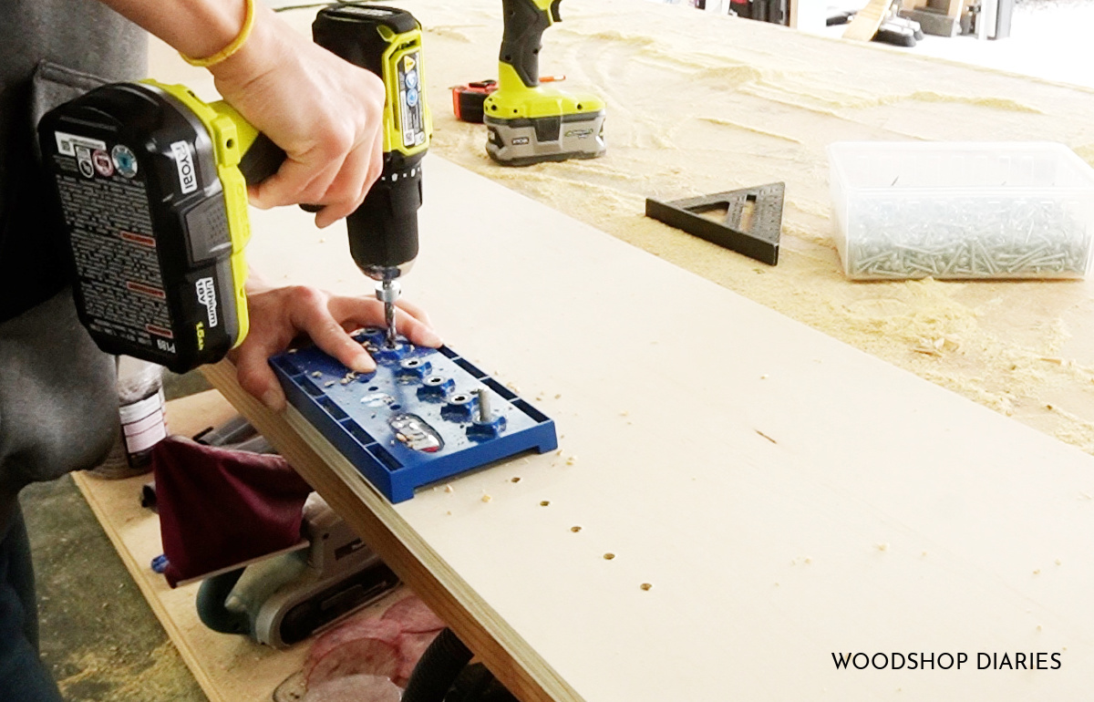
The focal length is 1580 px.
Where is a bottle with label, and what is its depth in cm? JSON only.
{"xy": [136, 418], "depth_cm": 129.1}
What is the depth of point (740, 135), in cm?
120.1
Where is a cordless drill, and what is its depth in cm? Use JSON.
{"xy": [400, 142], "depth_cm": 81.0}
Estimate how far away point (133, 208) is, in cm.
71.9
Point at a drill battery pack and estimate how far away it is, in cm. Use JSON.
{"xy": [154, 219], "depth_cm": 71.7}
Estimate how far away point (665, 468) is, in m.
0.76
